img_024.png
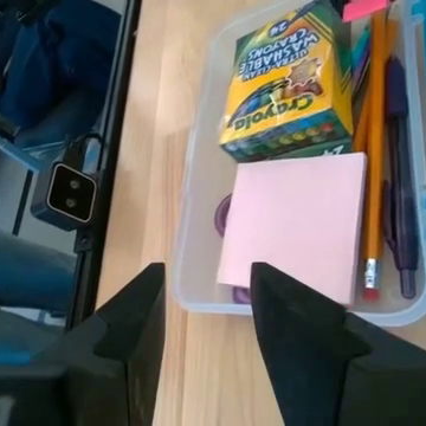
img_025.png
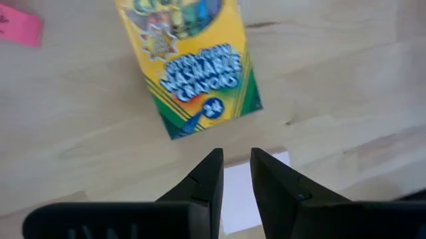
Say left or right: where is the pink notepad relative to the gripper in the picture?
left
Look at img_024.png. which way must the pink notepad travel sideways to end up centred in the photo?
left
